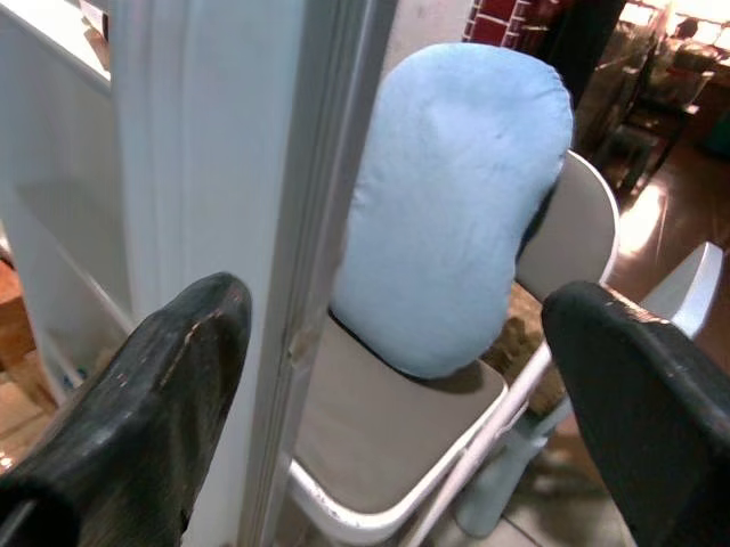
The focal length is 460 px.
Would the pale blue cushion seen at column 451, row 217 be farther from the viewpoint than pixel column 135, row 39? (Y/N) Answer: Y.
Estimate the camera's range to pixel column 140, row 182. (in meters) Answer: 0.235 meters.
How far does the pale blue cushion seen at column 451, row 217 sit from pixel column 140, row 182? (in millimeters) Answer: 453 millimeters.
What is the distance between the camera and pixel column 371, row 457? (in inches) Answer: 22.2 inches.
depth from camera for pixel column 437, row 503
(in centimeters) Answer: 55.9 centimeters.
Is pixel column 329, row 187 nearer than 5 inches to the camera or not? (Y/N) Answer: N.
